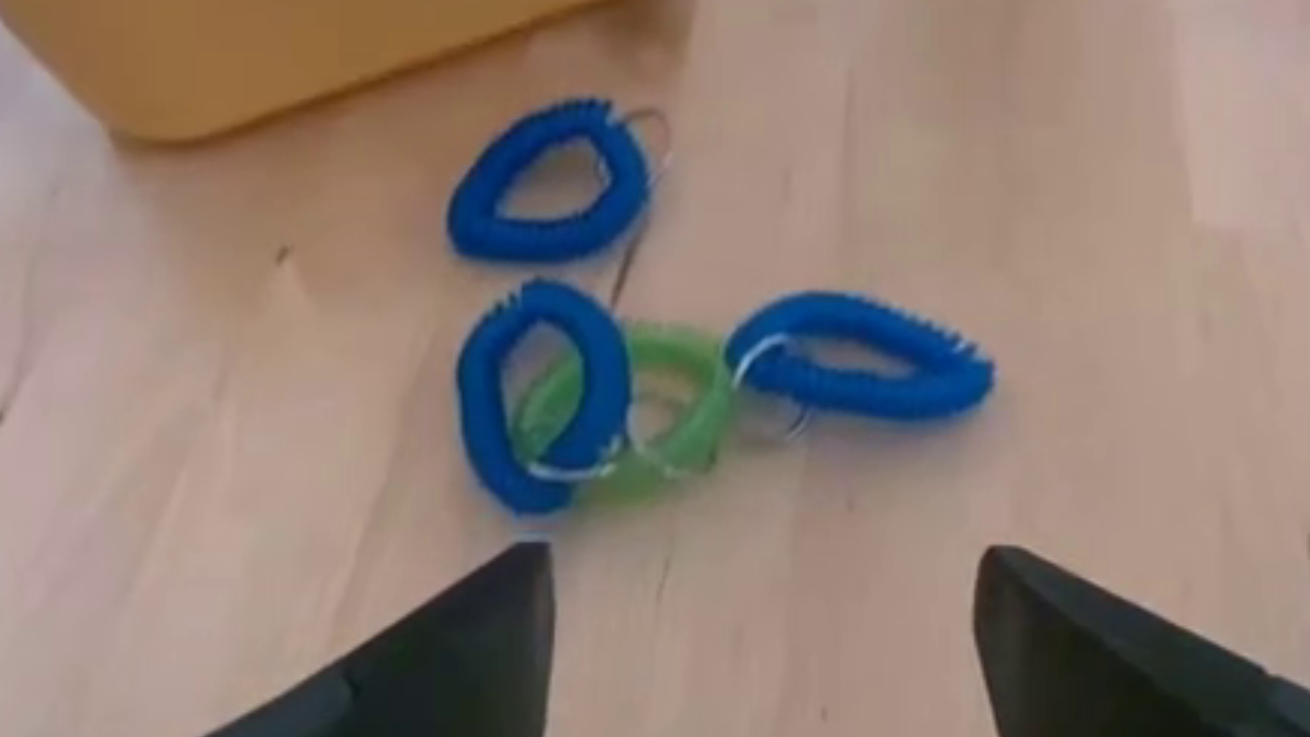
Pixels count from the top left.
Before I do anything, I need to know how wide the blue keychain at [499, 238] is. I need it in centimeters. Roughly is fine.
Approximately 5 centimeters

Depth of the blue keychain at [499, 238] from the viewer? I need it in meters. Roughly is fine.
Approximately 0.24 meters

